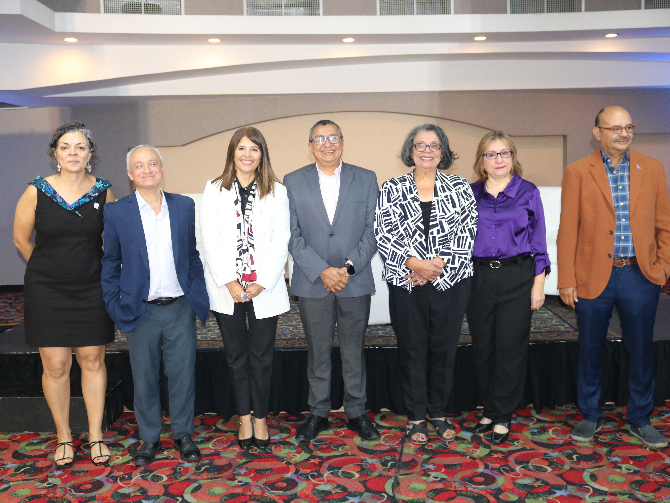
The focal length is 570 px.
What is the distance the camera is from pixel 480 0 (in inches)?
229

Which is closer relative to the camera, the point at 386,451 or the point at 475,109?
the point at 386,451

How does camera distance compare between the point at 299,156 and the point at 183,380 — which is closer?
the point at 183,380

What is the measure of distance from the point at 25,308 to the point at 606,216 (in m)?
2.89

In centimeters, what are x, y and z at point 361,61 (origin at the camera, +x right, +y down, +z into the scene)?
(31, -226, 684)

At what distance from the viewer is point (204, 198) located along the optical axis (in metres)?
2.80

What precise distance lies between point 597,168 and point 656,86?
17.0ft

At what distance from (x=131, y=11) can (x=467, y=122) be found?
4005 millimetres

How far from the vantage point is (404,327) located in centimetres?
291

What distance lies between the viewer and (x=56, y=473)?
2.81 metres

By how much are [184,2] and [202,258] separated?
9.17 feet

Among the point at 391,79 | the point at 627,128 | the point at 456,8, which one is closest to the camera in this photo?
the point at 627,128

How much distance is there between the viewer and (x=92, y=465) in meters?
2.88

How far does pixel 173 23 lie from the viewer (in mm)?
5621

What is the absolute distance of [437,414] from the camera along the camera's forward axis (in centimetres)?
304

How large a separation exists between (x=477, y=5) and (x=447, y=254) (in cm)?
404

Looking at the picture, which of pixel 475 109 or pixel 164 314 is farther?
pixel 475 109

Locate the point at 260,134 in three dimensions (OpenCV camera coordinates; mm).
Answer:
(-353, -557, 2720)

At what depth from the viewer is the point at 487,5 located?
19.1ft

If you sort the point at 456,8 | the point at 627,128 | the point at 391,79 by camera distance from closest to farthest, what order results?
the point at 627,128, the point at 456,8, the point at 391,79

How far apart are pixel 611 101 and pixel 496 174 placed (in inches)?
213

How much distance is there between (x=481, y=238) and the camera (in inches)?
112

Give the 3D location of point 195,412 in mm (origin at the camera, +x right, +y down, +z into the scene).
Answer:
(-859, 985, 3513)
